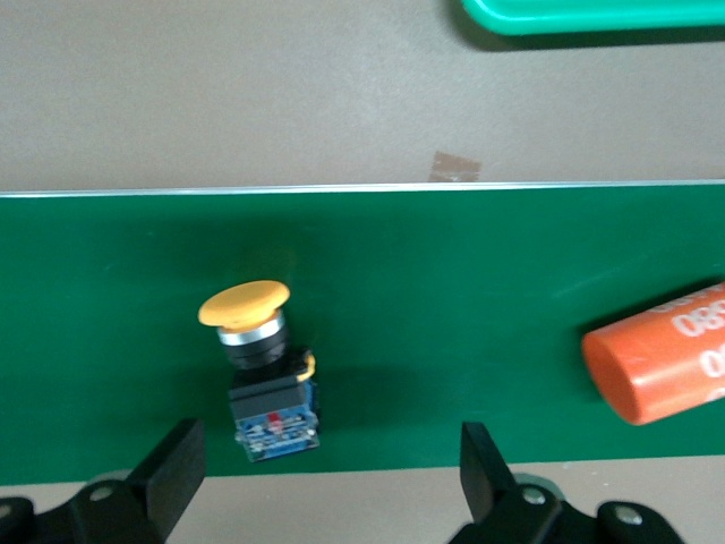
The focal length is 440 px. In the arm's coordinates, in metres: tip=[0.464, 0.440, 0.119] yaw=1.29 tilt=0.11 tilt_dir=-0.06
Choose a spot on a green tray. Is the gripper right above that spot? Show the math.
Green tray: at (514, 17)
Going straight down, the gripper lands at: (339, 368)
Error right in the picture ≈ 0.093 m
Error up in the picture ≈ 0.171 m
Picture right, in the arm's axes = (cos(yaw), sin(yaw)) = (cos(1.29), sin(1.29)) = (0.277, 0.961)
Picture up, in the arm's axes = (-sin(yaw), cos(yaw)) = (-0.961, 0.277)
Move = error right × picture right + error up × picture up = 0.093 × (0.277, 0.961) + 0.171 × (-0.961, 0.277) = (-0.139, 0.137) m
Goal = tip + move = (0.464, 0.440) + (-0.139, 0.137) = (0.325, 0.577) m
Distance to move = √((-0.139)² + 0.137²) = 0.195 m
Lined up (within 0.02 m)? 0.195 ≥ 0.02, so no
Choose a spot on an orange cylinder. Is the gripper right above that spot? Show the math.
Orange cylinder: at (655, 363)
Going straight down, the gripper lands at: (339, 368)
Error right in the picture ≈ 0.139 m
Error up in the picture ≈ 0.012 m
Picture right, in the arm's axes = (cos(yaw), sin(yaw)) = (cos(1.29), sin(1.29)) = (0.277, 0.961)
Picture up, in the arm's axes = (-sin(yaw), cos(yaw)) = (-0.961, 0.277)
Move = error right × picture right + error up × picture up = 0.139 × (0.277, 0.961) + 0.012 × (-0.961, 0.277) = (0.027, 0.137) m
Goal = tip + move = (0.464, 0.440) + (0.027, 0.137) = (0.491, 0.577) m
Distance to move = √(0.027² + 0.137²) = 0.140 m
Lined up (within 0.02 m)? 0.140 ≥ 0.02, so no
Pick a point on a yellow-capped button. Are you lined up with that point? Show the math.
Yellow-capped button: at (245, 306)
Going straight down, the gripper lands at: (339, 368)
Error right in the picture ≈ -0.039 m
Error up in the picture ≈ 0.040 m
Picture right, in the arm's axes = (cos(yaw), sin(yaw)) = (cos(1.29), sin(1.29)) = (0.277, 0.961)
Picture up, in the arm's axes = (-sin(yaw), cos(yaw)) = (-0.961, 0.277)
Move = error right × picture right + error up × picture up = -0.039 × (0.277, 0.961) + 0.040 × (-0.961, 0.277) = (-0.049, -0.026) m
Goal = tip + move = (0.464, 0.440) + (-0.049, -0.026) = (0.415, 0.414) m
Distance to move = √((-0.049)² + (-0.026)²) = 0.055 m
Lined up (within 0.02 m)? 0.055 ≥ 0.02, so no
